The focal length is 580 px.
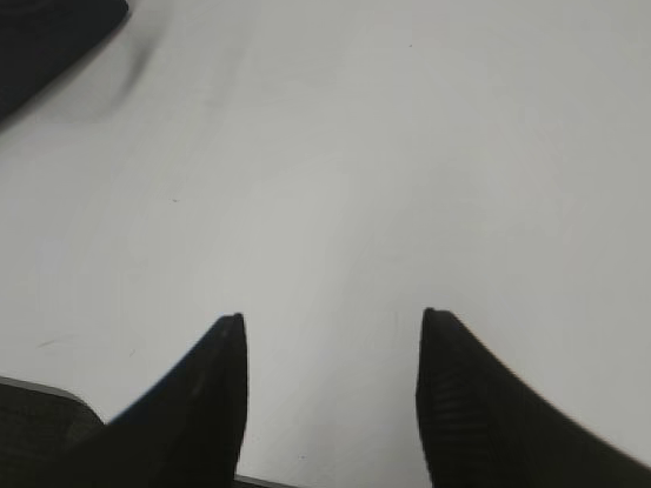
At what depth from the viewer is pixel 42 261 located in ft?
1.263

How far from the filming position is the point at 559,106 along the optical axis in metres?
0.488

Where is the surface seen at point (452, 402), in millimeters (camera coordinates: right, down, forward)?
(21, 26, 96)

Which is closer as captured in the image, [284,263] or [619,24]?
[284,263]

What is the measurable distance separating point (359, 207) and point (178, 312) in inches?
5.78

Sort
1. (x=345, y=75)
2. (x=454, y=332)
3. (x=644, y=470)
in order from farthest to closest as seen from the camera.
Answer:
(x=345, y=75) > (x=454, y=332) > (x=644, y=470)

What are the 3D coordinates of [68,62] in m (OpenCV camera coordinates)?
(-0.208, -0.147, 0.475)

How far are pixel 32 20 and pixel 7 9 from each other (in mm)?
25

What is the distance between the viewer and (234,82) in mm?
487

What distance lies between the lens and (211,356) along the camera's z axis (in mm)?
97

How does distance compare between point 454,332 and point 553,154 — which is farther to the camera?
point 553,154

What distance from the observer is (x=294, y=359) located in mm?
356

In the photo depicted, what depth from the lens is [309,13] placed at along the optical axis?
54.3cm

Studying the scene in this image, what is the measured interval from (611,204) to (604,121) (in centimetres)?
8.9

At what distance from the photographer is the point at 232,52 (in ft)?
1.667

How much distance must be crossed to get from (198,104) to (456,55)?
23.4 cm

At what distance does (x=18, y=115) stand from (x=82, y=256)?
5.81 inches

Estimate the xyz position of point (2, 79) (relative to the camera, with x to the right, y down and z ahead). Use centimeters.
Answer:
(-23.1, -11.8, 42.1)

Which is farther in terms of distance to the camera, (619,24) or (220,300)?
(619,24)

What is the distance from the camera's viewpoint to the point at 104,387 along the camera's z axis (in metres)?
0.342

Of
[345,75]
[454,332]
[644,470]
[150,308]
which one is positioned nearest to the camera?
[644,470]

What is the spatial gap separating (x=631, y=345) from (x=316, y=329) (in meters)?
0.202

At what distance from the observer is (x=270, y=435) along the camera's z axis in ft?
1.084
